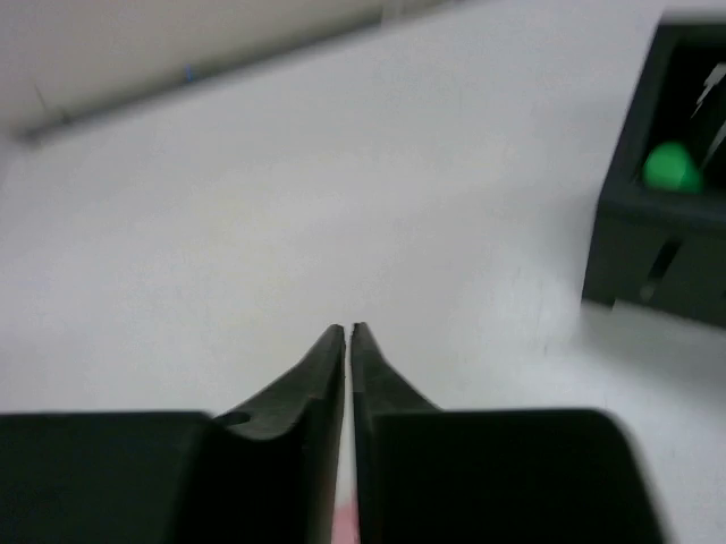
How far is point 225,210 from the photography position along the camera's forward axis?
0.431 meters

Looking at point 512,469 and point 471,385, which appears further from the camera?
point 471,385

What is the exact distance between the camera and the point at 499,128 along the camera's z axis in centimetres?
35.4

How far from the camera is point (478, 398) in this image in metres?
0.289

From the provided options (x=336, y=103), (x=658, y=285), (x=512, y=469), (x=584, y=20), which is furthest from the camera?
(x=336, y=103)

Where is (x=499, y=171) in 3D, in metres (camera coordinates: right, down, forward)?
(0.102, -0.079, 0.340)

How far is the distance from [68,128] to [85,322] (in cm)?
30.9

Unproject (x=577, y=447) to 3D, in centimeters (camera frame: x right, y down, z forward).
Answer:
(1.5, 1.2, 3.2)

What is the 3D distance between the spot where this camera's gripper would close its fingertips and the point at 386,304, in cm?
18.8

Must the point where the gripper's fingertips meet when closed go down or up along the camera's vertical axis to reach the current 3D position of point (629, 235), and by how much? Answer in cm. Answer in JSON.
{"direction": "up", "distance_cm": 3.8}

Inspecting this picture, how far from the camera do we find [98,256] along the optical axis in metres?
0.475

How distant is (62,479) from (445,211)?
1.087 feet

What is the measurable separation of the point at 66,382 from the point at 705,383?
51.1cm

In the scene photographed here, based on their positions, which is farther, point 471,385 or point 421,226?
point 421,226

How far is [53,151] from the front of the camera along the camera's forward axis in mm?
588

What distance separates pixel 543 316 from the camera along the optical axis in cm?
29.2

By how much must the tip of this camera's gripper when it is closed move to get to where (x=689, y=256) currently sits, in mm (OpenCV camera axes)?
(155, -28, 56)

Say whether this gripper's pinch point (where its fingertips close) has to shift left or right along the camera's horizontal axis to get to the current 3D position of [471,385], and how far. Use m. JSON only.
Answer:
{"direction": "right", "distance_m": 0.075}

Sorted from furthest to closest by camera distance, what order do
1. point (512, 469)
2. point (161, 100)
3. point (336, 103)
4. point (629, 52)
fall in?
point (161, 100)
point (336, 103)
point (629, 52)
point (512, 469)

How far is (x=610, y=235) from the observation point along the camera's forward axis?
217 millimetres

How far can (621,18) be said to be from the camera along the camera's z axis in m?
0.349

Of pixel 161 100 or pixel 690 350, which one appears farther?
pixel 161 100

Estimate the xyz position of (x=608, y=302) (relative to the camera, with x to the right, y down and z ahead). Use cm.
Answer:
(15.2, 1.7, 27.8)

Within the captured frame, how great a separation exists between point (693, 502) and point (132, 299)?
1.497ft

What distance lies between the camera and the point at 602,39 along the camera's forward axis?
348 mm

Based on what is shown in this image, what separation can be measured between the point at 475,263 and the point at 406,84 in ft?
0.623

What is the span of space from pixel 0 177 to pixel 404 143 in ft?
1.920
